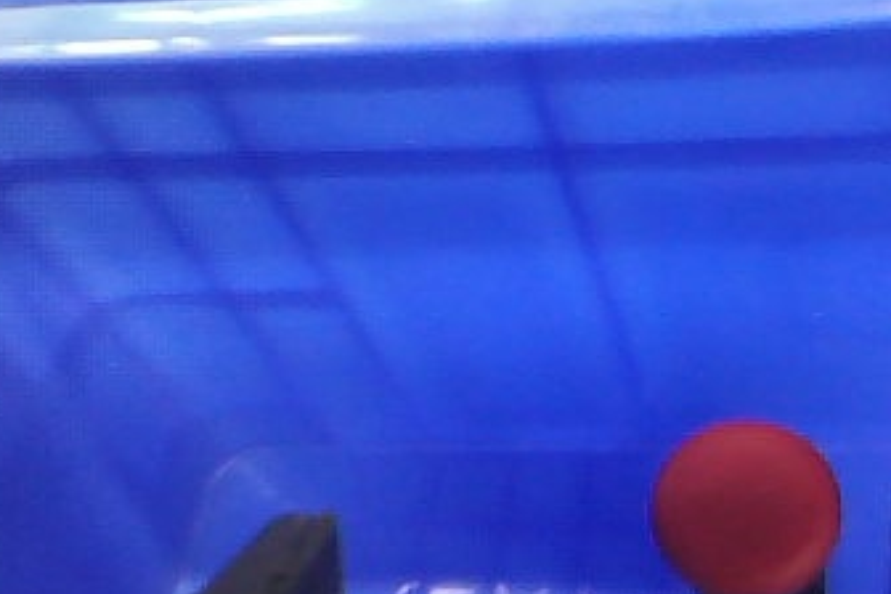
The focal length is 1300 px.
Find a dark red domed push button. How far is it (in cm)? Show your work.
Pixel: (746, 494)
Edge pixels: (653, 514), (839, 514)
Span in the image = 839 − 653 = 186 px
Real span ≈ 3.7 cm
Distance from the camera = focal length × real span / span in the image = 1300 × 3.7 / 186 = 25.9 cm
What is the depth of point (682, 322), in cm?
30.0
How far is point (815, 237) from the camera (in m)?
0.267
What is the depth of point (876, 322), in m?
0.291
